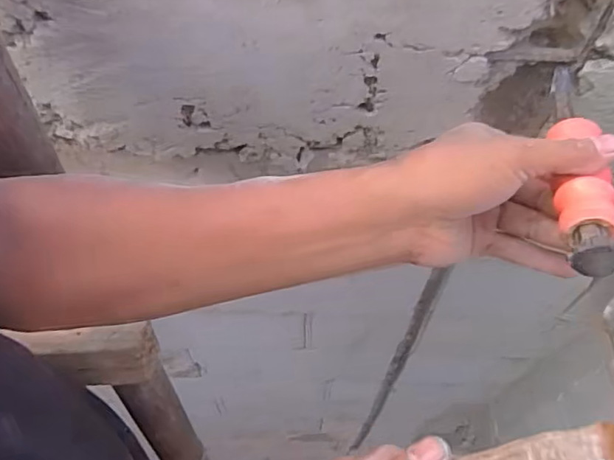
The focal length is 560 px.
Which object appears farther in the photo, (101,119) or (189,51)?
(101,119)

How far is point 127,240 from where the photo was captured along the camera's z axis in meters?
0.309

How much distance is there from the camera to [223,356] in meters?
1.090

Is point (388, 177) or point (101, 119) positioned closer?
point (388, 177)

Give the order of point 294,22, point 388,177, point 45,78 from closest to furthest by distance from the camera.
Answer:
1. point 388,177
2. point 294,22
3. point 45,78

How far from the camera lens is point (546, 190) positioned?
0.345 m

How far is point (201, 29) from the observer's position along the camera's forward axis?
37.0 centimetres

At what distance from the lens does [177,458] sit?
703 mm

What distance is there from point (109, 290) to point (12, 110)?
0.125m

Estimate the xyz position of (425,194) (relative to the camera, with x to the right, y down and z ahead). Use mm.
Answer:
(64, -19, 301)

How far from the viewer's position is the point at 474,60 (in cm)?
39.1

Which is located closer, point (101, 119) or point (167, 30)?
point (167, 30)

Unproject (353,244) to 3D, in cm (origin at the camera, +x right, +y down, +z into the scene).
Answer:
(2.6, 0.8, 31.0)

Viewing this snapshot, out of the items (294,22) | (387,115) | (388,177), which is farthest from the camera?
(387,115)

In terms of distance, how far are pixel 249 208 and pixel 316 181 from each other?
0.041 metres

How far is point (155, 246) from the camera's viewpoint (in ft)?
1.018

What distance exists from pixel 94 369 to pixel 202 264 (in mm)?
217

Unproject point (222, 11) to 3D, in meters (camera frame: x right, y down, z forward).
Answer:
(-0.053, -0.138, 0.356)

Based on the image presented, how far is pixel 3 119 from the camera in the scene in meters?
0.337

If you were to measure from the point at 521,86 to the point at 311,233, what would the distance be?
0.248 meters

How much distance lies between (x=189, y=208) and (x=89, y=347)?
20.9 cm

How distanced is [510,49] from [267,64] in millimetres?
172

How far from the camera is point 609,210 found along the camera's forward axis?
28.7 centimetres
